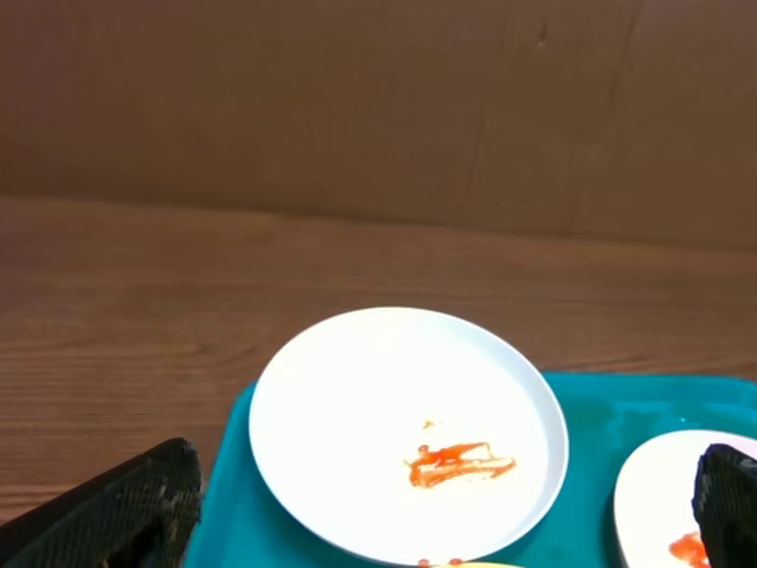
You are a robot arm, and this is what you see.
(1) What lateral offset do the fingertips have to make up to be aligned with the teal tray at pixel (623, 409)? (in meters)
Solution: 0.130 meters to the right
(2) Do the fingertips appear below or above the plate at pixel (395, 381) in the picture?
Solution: below
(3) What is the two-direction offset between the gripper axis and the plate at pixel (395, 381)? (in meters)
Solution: 0.036 meters to the left / 0.140 meters down
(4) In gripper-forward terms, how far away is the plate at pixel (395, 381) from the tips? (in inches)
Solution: 8.4 inches
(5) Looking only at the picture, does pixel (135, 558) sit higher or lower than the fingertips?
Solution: lower
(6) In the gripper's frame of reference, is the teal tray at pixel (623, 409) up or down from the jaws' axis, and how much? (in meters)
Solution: 0.177 meters down
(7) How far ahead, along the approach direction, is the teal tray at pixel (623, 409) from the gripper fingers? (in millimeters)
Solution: 229 millimeters
